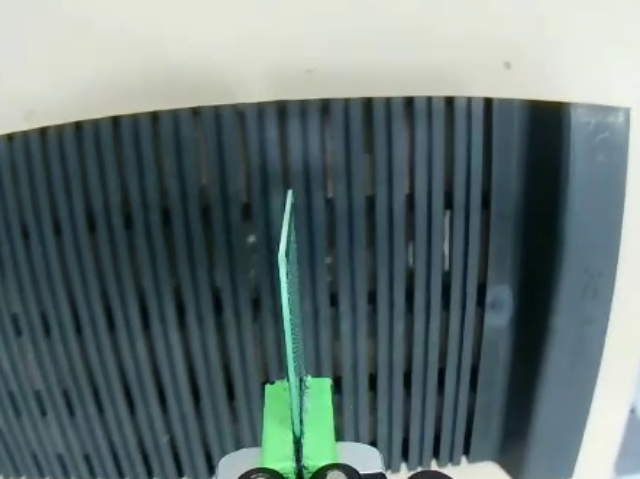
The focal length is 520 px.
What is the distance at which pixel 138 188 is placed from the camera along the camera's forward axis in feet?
0.634

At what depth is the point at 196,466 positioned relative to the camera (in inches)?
9.20

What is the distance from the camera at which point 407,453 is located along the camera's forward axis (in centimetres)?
23.8

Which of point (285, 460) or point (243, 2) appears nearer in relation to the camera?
point (285, 460)

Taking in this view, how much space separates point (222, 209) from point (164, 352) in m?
0.068

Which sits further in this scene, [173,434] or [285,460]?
[173,434]

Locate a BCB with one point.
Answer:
[288,298]

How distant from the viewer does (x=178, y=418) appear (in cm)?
22.2

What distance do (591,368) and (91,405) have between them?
0.739 feet

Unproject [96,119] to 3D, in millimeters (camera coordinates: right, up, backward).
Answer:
(-86, 47, -187)

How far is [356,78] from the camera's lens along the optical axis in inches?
8.24

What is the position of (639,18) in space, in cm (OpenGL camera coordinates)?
(15.3, 11.1, -20.6)

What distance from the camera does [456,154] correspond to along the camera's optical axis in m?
0.196

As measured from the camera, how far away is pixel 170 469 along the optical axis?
23.1 centimetres

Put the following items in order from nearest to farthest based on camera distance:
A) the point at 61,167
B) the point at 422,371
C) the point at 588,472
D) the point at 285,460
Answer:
1. the point at 285,460
2. the point at 61,167
3. the point at 422,371
4. the point at 588,472

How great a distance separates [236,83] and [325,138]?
46mm

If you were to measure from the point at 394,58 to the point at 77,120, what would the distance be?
0.136m

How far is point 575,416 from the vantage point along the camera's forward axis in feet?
0.683
